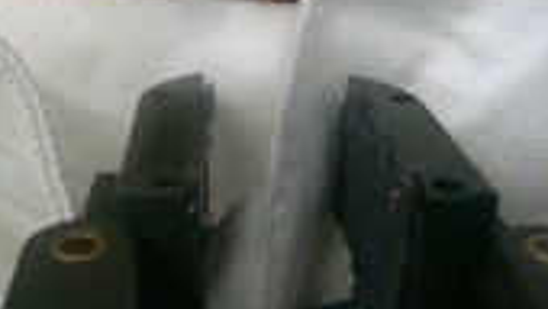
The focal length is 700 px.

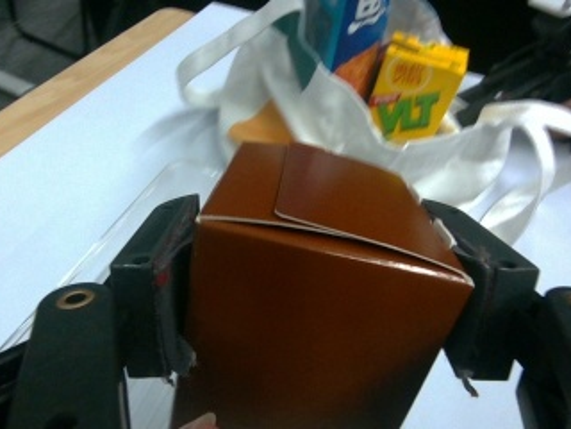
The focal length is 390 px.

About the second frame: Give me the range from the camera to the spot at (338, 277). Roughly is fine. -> 7cm
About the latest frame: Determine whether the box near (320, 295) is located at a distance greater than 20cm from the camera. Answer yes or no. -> no
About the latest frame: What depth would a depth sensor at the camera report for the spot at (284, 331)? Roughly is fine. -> 8cm
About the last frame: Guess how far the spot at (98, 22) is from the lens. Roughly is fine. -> 135cm
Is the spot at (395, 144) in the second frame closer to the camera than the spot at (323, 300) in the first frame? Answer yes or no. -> no
